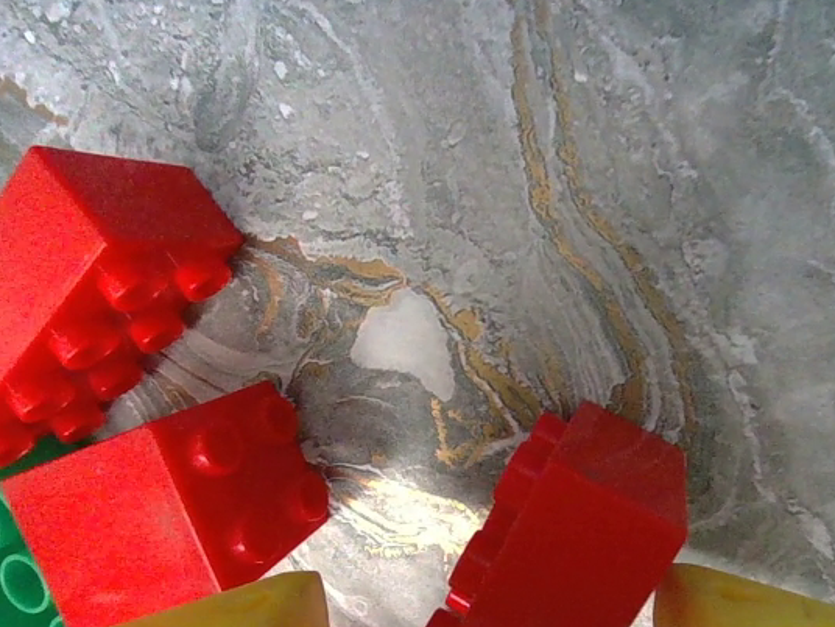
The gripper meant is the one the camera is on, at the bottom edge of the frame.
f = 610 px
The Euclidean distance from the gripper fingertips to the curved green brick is 107 mm.
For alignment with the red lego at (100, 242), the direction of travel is left.
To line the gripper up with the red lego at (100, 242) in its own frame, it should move 58 mm left and 50 mm up.
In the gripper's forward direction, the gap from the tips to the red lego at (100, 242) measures 20 mm.
